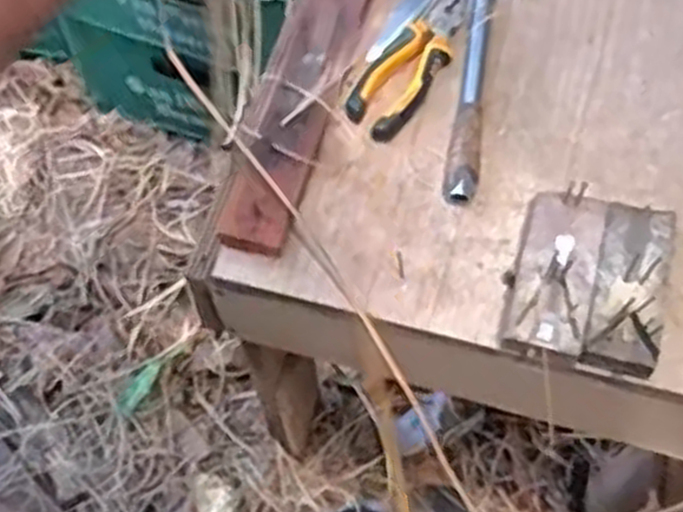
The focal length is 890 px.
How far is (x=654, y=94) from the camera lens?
2.397 ft

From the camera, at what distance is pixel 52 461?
1.326 metres

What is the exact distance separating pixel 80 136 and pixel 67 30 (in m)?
0.254

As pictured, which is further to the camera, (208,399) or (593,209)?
(208,399)

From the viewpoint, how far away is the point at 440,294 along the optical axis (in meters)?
0.659

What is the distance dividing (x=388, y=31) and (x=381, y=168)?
0.440ft

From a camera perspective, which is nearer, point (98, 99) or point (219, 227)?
point (219, 227)

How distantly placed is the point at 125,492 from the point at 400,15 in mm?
864

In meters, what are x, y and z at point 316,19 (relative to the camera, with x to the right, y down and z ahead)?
(-0.020, -0.200, 0.758)

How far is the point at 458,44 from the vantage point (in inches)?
29.58

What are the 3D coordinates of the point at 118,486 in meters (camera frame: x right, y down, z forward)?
(-0.329, 0.342, 1.319)

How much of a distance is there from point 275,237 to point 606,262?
245mm

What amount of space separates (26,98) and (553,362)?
1.256 meters

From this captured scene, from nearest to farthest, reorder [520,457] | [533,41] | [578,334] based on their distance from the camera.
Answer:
[578,334], [533,41], [520,457]

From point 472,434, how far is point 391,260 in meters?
0.720

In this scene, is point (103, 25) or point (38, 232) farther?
point (38, 232)

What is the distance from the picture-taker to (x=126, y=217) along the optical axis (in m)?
1.506

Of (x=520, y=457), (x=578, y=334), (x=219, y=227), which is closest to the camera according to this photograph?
(x=578, y=334)

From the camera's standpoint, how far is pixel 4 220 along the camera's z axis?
4.985 ft

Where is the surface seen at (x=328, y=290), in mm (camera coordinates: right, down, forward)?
(-9, 26, 669)

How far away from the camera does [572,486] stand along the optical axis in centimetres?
128.3

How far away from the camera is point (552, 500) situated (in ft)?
4.190

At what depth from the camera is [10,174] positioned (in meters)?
1.545
